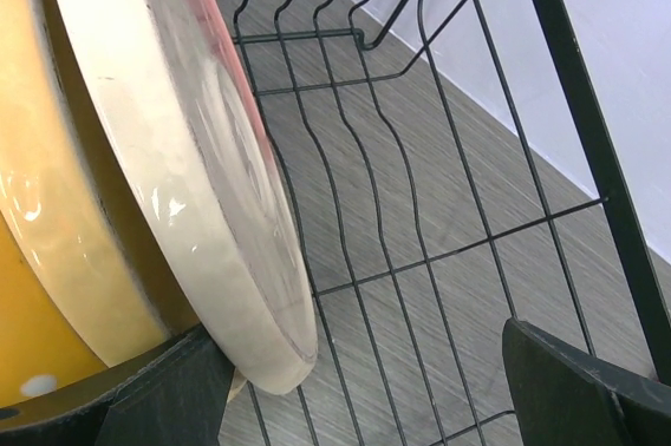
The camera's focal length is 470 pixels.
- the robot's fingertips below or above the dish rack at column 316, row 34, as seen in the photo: Below.
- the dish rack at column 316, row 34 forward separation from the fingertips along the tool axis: 10.4 inches.
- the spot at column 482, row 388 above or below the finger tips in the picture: Below.
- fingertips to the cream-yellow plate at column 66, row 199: 3.5 inches.
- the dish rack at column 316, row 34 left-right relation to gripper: Left.
